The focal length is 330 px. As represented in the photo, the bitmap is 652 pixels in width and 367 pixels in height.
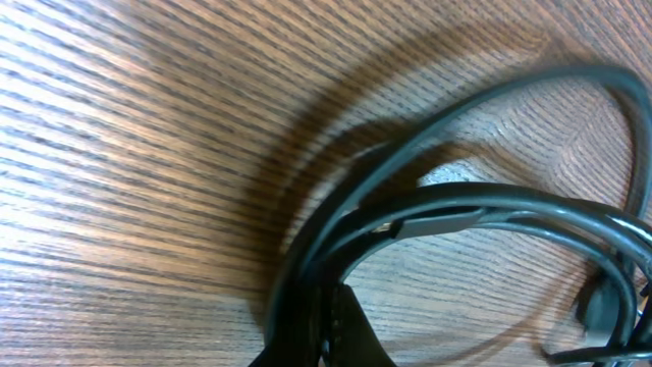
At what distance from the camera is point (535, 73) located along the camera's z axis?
9.2cm

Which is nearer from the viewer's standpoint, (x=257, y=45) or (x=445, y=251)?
(x=257, y=45)

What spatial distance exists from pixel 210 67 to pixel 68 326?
6.7cm

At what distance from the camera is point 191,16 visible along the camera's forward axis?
0.190 feet

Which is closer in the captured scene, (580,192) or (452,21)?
(452,21)

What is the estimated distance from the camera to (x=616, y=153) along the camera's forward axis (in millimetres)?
123

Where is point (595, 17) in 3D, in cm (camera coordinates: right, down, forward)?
(7.5, -4.6, 9.1)

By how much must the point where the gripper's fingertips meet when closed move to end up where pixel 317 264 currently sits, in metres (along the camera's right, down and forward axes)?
(-0.002, -0.013, -0.008)

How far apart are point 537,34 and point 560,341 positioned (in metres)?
0.176

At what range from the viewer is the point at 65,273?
2.72 inches

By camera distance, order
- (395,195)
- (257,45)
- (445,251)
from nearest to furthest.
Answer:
(257,45) < (395,195) < (445,251)

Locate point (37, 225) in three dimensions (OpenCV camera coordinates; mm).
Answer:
(-56, 8, 63)

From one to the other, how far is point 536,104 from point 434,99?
0.038 m

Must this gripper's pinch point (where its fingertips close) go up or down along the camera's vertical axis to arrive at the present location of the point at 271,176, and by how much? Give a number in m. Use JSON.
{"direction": "up", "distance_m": 0.035}

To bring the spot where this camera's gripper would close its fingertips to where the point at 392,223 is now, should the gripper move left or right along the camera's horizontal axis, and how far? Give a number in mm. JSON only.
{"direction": "right", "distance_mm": 19}

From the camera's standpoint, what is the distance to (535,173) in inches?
4.37

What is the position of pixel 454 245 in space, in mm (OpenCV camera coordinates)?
(43, 20, 111)

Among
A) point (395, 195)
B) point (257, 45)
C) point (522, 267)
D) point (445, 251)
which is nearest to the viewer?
point (257, 45)

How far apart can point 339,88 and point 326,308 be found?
53mm

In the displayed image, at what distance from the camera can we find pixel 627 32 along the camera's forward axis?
0.098m

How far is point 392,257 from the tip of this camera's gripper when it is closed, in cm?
2.5

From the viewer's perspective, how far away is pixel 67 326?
0.243ft

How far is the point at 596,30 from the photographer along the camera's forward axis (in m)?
0.093

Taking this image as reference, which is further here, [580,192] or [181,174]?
[580,192]

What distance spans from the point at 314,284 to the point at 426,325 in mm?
62

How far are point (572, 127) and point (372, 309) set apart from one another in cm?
8.9

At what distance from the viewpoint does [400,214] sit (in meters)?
0.088
